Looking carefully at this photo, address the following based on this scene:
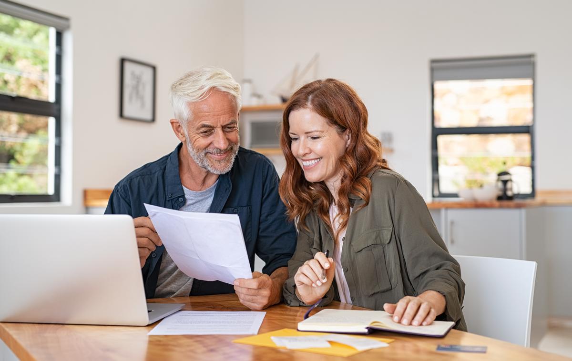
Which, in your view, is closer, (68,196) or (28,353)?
(28,353)

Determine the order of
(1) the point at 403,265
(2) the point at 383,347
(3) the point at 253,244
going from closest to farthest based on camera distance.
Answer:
(2) the point at 383,347 < (1) the point at 403,265 < (3) the point at 253,244

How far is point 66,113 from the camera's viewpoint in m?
3.74

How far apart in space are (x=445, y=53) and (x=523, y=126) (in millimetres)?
944

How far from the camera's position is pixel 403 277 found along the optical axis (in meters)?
1.59

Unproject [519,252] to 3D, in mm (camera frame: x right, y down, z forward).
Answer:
(1488, 460, 3717)

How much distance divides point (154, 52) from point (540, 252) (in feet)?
10.5

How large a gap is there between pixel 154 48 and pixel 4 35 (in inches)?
49.7

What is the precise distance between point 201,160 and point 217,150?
7cm

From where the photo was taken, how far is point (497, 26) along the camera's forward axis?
5098 mm

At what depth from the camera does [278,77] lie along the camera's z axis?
575 centimetres

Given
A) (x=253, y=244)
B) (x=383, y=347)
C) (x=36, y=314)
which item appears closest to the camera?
(x=383, y=347)

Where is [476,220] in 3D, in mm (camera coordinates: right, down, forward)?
(1235, 258, 3779)

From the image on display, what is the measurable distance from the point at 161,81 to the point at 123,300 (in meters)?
3.53

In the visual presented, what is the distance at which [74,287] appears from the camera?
1232mm

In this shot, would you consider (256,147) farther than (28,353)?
Yes

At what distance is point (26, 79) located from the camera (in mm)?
3566

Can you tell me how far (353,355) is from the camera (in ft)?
3.31

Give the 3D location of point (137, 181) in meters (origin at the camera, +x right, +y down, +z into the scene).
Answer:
(-0.47, 0.00, 1.85)

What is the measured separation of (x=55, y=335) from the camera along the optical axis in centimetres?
120

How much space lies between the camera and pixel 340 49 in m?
5.52

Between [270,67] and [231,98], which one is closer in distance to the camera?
[231,98]

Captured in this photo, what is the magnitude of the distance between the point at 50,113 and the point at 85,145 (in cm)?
30
